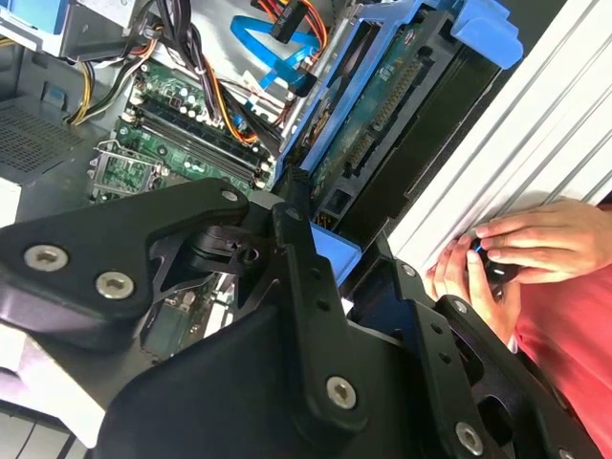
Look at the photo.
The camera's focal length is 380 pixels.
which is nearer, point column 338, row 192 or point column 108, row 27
point column 338, row 192
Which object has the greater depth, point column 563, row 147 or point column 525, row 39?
point column 563, row 147
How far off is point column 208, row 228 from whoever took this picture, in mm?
101 mm
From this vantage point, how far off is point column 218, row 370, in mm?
65 mm
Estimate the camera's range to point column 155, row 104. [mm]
382 mm
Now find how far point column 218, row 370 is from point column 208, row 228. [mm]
45 mm
